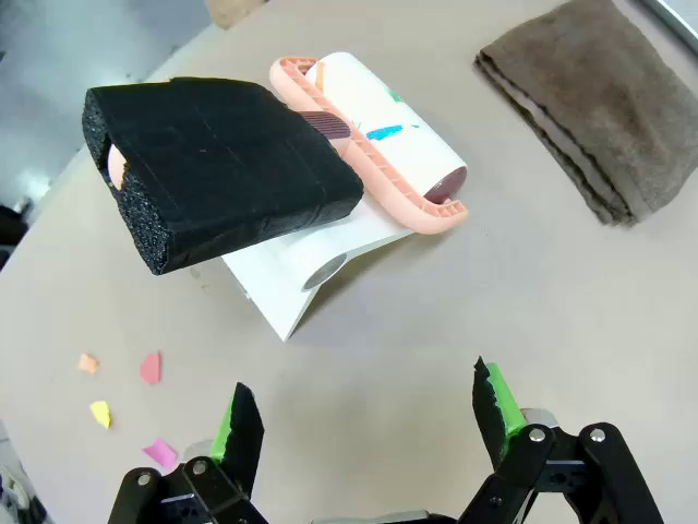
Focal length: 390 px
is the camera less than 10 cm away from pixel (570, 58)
no
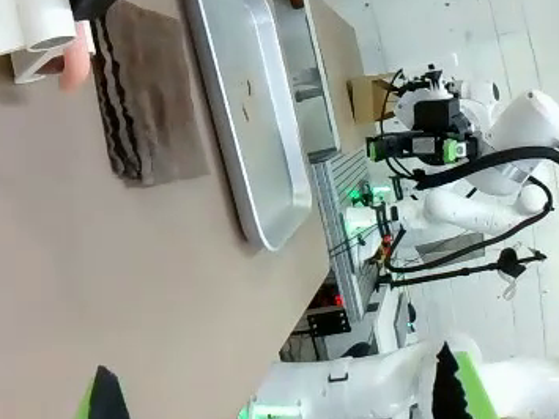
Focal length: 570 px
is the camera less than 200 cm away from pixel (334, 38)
no
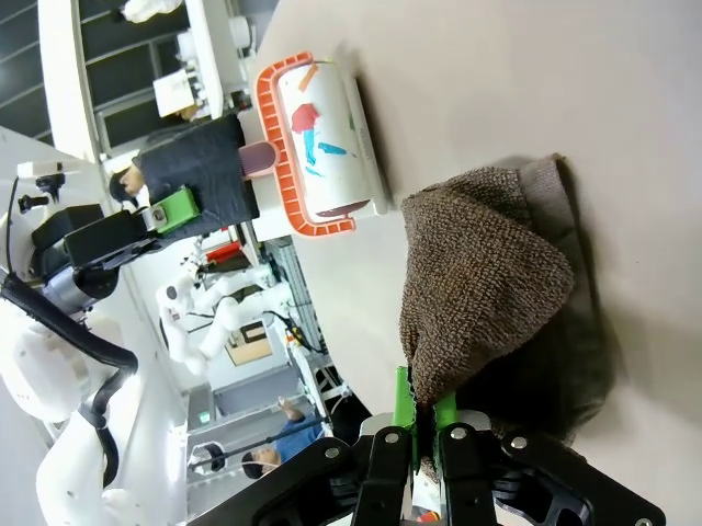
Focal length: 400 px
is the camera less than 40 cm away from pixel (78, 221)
yes
